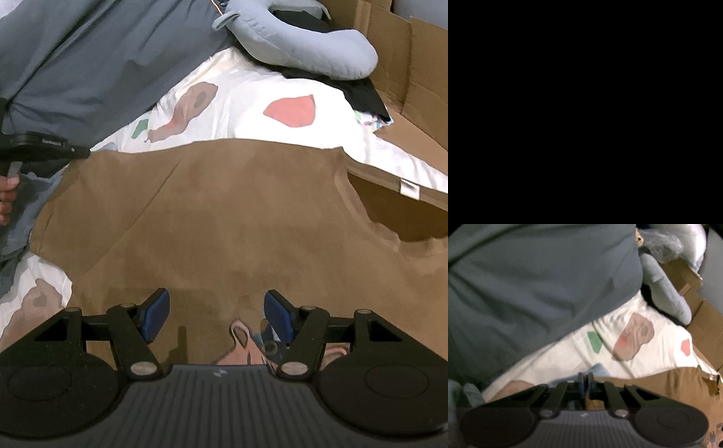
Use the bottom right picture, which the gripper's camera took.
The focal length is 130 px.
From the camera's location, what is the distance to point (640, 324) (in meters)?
0.28

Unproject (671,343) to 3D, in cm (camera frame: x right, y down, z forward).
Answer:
(22.1, -0.8, 26.8)

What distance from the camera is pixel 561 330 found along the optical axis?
0.22 meters

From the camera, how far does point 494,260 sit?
93 mm

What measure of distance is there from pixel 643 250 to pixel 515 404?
582mm

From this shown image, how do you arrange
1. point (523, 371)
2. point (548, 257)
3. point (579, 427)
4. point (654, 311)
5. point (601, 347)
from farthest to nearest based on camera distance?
point (654, 311) > point (601, 347) > point (523, 371) > point (548, 257) > point (579, 427)

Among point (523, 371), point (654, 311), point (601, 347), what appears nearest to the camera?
point (523, 371)

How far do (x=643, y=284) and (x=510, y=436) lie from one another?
443mm

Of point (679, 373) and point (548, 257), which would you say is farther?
point (679, 373)

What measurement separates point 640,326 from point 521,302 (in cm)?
25.6

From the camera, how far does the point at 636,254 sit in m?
0.26

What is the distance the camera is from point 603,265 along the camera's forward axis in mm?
191

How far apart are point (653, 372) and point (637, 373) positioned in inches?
1.67

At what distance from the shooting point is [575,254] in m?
0.15

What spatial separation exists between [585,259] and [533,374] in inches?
7.92

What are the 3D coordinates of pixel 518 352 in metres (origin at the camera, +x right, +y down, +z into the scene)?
(-0.100, 0.010, 0.181)

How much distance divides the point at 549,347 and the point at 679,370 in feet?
0.93

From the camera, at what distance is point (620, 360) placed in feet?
0.79

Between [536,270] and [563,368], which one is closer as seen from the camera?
[536,270]

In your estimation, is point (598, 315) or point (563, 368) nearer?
point (563, 368)

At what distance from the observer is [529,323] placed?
0.16 meters

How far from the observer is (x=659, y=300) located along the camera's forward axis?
0.32 meters

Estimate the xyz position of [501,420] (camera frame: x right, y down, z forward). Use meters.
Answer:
(-0.041, 0.037, 0.046)
